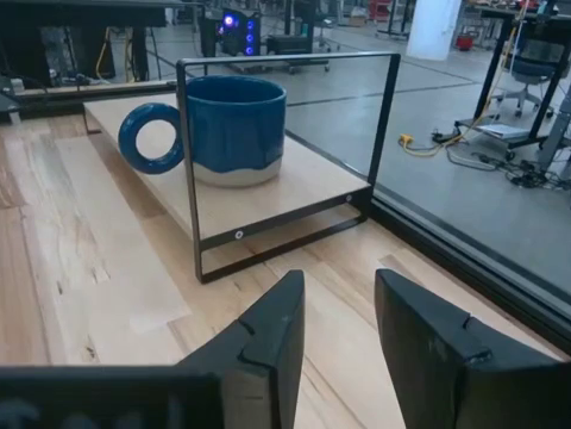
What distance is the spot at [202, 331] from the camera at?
29.1cm

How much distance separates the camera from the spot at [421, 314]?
7.4cm

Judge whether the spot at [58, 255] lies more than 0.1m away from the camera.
Yep

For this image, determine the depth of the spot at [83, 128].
62.3cm

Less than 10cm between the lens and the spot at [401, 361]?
Yep

